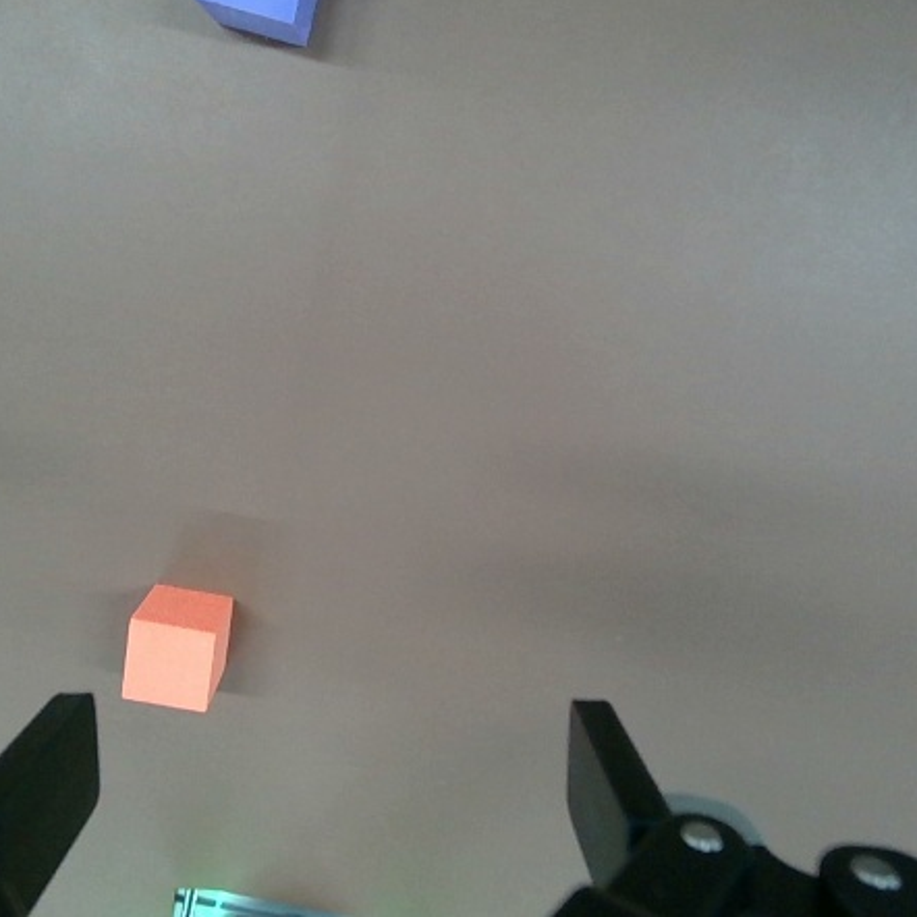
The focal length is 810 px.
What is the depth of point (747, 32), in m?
0.51
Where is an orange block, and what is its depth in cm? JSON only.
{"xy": [177, 625], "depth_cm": 55.7}
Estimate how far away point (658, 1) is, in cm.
50.7
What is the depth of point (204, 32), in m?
0.51
